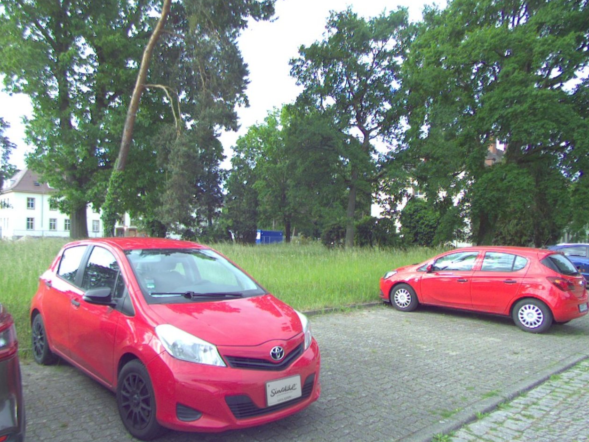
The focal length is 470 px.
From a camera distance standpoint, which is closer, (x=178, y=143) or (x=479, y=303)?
(x=479, y=303)

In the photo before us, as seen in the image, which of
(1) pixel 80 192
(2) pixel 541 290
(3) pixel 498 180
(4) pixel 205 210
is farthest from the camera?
(4) pixel 205 210

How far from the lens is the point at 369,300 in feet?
35.8

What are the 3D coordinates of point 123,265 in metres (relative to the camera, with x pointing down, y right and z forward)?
(0.38, -1.53, 4.03)

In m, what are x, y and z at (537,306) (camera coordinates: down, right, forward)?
(1.47, 4.29, 8.85)

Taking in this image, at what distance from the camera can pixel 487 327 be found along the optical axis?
29.0 ft

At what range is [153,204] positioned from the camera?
29.6 meters

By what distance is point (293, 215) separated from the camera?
5728cm

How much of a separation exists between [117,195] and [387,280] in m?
23.1

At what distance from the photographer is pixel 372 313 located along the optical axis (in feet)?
32.3

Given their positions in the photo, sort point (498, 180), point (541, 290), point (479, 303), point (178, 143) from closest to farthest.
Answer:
1. point (541, 290)
2. point (479, 303)
3. point (178, 143)
4. point (498, 180)

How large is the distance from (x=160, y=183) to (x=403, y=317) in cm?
2100

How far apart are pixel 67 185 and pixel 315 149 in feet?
55.5

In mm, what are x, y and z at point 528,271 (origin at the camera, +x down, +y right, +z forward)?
(887, 4189, 8983)

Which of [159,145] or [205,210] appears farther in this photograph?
[205,210]

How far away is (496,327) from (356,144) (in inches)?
1098

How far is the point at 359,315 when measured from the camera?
9388mm

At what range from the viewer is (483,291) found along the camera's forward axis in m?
9.41

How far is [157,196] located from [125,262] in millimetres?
24643

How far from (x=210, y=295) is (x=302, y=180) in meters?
35.4

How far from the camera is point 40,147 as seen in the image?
28.7 meters

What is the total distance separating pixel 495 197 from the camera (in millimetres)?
36010

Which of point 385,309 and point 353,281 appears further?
point 353,281
